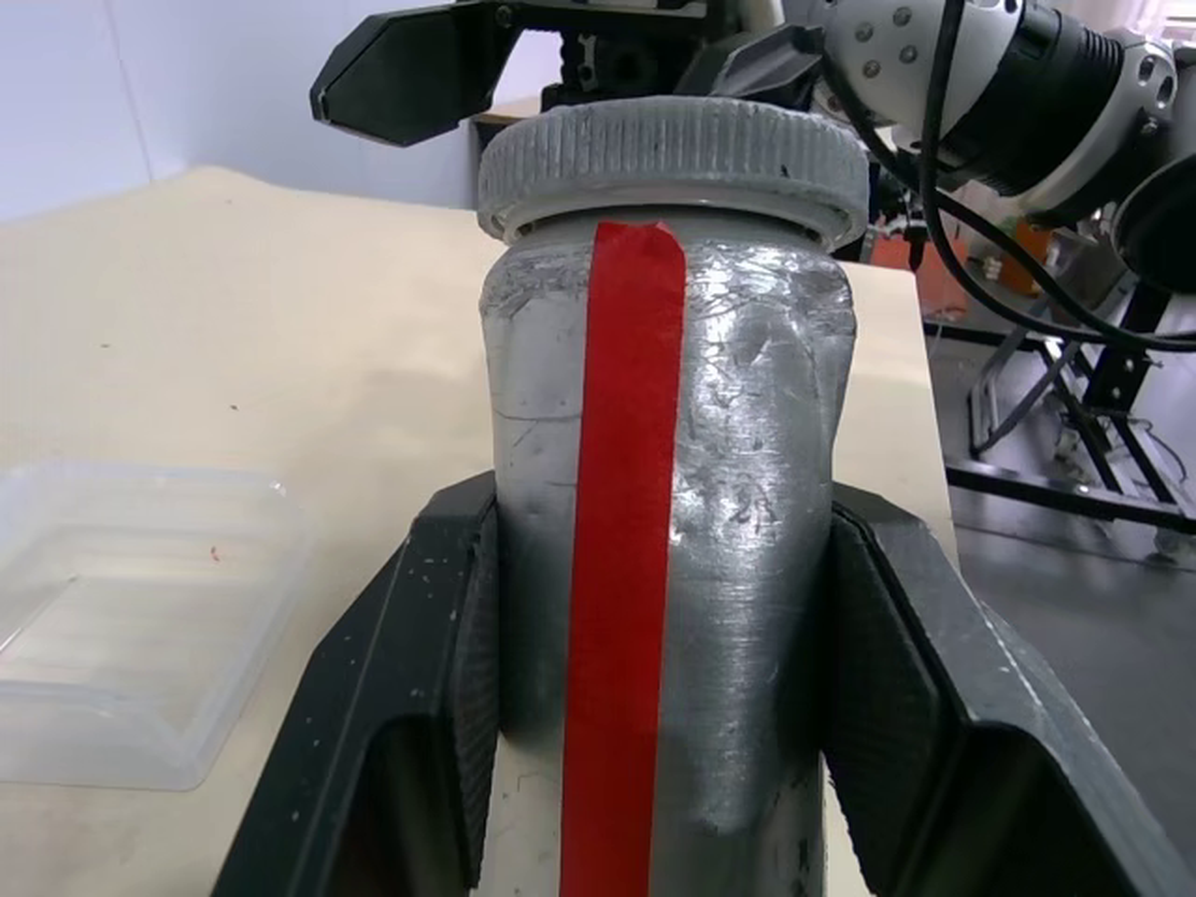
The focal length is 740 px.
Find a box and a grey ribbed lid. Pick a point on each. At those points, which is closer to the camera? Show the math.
Box: pixel (131, 626), depth ~ 24.8 cm
Grey ribbed lid: pixel (673, 165), depth ~ 7.3 cm
Compare the depths: 7.3 < 24.8
Closer to the camera: grey ribbed lid
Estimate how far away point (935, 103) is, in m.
0.240
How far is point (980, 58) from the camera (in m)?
0.236
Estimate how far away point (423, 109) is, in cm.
16.1
